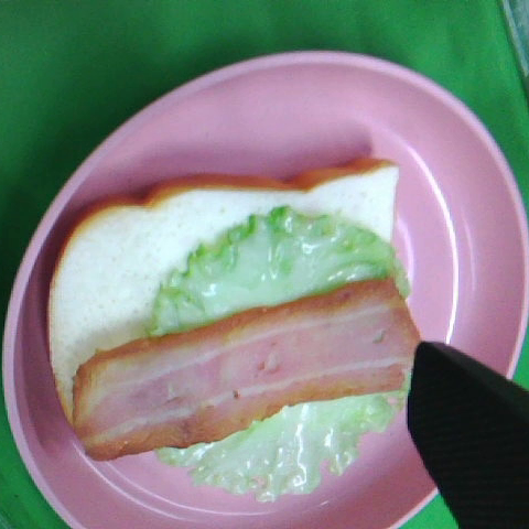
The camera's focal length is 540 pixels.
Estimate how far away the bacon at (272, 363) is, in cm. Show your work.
Actual span ≈ 13.1 cm
Endpoints: (72, 418), (415, 325)
Span in pixels = sqrt((415 - 72)^2 + (418 - 325)^2) = 355 px
Depth = focal length * actual span / span in pixels = 540 * 13.1 / 355 = 19.9 cm
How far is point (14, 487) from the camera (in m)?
0.219
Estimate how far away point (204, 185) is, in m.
0.188
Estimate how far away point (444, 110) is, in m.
0.196
